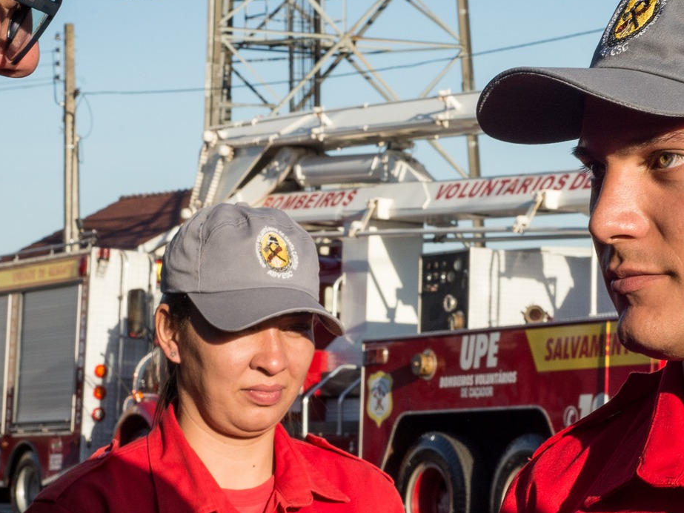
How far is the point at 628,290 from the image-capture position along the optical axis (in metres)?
1.84

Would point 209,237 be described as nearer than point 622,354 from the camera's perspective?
Yes

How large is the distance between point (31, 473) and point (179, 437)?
14.5 meters

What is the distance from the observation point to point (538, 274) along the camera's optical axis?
40.5ft

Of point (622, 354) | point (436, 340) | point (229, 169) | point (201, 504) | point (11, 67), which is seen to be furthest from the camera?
point (229, 169)

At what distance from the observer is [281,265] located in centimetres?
340

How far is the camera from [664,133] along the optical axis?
1.78 m

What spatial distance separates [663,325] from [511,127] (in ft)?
1.45

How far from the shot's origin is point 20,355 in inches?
693

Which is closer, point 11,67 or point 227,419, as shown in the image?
point 11,67

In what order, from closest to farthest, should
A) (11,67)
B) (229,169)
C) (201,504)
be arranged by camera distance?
(11,67), (201,504), (229,169)

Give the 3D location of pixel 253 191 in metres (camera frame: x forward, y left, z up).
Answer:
(15.58, 0.97, 0.71)

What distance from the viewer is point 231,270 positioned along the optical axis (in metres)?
3.34

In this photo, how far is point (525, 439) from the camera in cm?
1095

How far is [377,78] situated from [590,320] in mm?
10165

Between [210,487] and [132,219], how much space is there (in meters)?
36.3

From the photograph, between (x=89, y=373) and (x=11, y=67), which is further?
(x=89, y=373)

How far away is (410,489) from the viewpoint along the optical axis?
12.1 m

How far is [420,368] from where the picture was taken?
39.5 ft

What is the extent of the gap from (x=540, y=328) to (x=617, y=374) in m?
0.92

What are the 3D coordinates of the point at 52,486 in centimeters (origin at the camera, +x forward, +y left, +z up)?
(319, 65, -52)

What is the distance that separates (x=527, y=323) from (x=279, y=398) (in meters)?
8.17

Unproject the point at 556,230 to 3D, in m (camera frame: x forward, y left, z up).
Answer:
(12.29, -1.92, 0.23)
